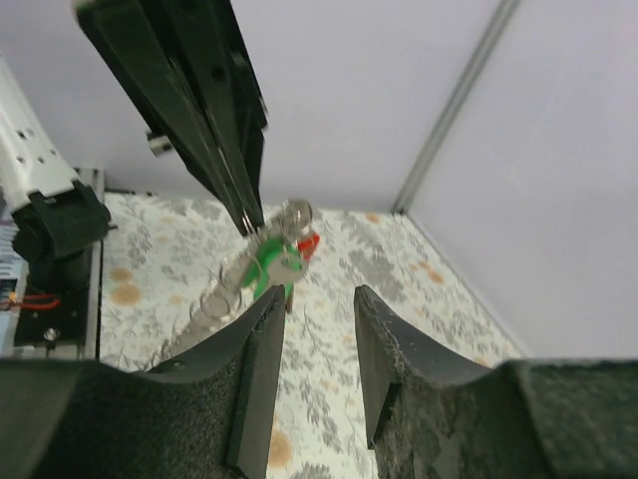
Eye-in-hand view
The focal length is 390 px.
(1) Is the surface at (9, 278) nearer than 90 centimeters to the camera or not?
A: Yes
B: No
Solution: A
(2) Is the surface at (69, 347) nearer than 100 centimeters to the camera or not?
A: Yes
B: No
Solution: A
(3) Is the surface at (103, 88) nearer than 100 centimeters to the camera or not?
A: Yes
B: No
Solution: A
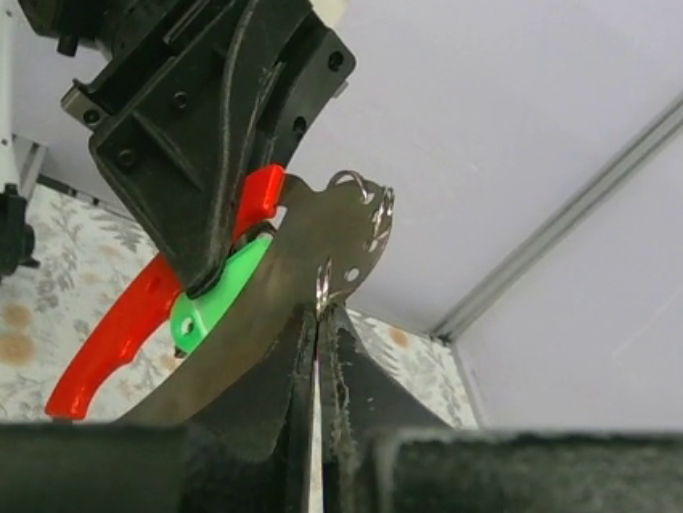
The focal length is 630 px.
(4) Is the surface at (482, 24) nearer than 200 centimeters to the camera or not?
A: Yes
B: No
Solution: A
(5) Is the surface at (550, 188) nearer than 50 centimeters to the camera or not?
A: No
B: Yes
Solution: A
(6) Is the surface at (306, 188) nearer than 30 centimeters to the camera or not?
A: No
B: Yes
Solution: B
